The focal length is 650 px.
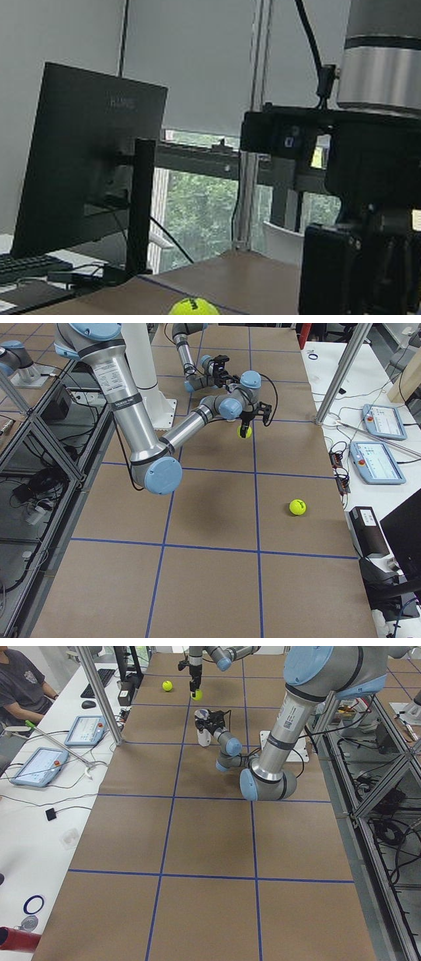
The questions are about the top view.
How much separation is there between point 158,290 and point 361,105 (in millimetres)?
689

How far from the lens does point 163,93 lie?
4.724 feet

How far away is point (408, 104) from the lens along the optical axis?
42.2cm

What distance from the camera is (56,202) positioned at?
1.073 m

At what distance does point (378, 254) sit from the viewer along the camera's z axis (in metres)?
0.430

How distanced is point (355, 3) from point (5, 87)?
7.021 ft

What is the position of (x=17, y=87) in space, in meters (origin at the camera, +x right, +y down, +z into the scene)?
(-0.748, -0.270, 2.460)

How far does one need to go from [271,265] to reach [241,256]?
2.61 inches

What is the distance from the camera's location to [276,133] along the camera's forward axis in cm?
48.4

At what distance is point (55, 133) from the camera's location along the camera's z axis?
1.022 metres

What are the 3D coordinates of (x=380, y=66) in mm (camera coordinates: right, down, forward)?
(108, -59, 427)

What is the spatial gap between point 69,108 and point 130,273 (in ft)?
1.150

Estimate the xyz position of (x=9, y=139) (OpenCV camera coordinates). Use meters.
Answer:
(-0.777, -0.067, 2.462)

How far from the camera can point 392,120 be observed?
419mm

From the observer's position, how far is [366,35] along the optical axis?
436 millimetres

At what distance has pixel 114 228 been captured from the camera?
4.282 feet

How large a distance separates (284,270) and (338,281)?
0.916 metres

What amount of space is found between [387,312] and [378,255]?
79 millimetres
